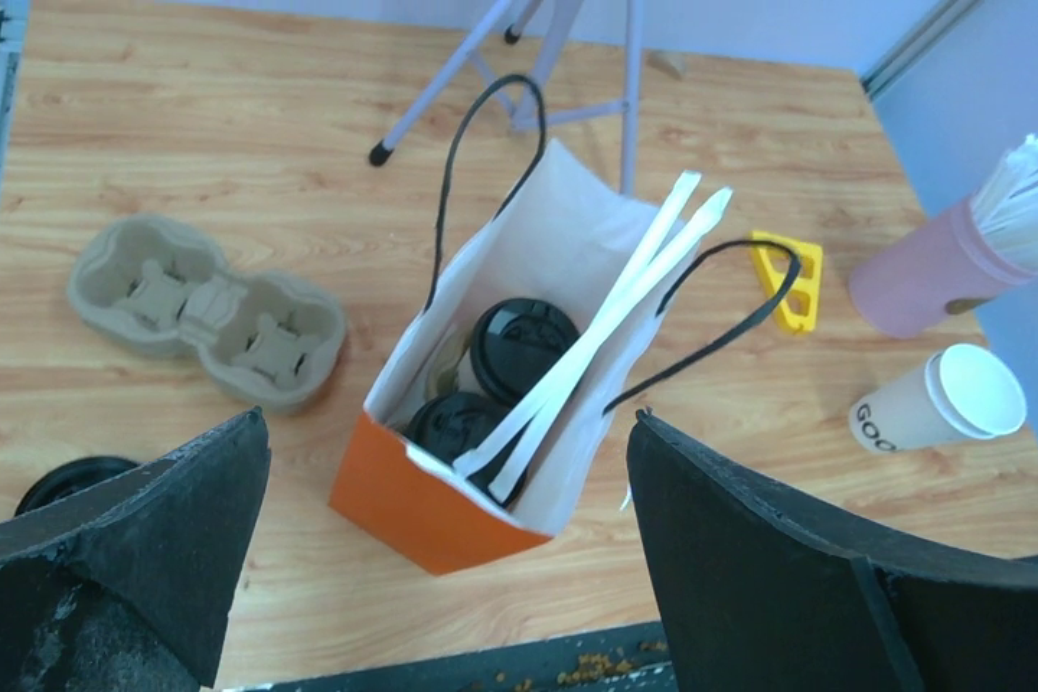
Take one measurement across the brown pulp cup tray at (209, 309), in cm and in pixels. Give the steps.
Real span ≈ 21.3 cm
Edge pixels: (83, 252), (331, 367)
Span in the image = √((331 − 83)² + (367 − 252)²) = 273 px
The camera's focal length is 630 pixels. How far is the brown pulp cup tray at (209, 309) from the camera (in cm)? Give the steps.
Depth = focal length × real span ÷ span in the image = 630 × 21.3 ÷ 273 = 49.2 cm
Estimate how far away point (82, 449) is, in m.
0.50
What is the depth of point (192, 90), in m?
0.66
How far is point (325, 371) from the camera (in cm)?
49.4
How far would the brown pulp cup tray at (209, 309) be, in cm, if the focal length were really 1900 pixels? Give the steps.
Depth = focal length × real span ÷ span in the image = 1900 × 21.3 ÷ 273 = 148.2 cm
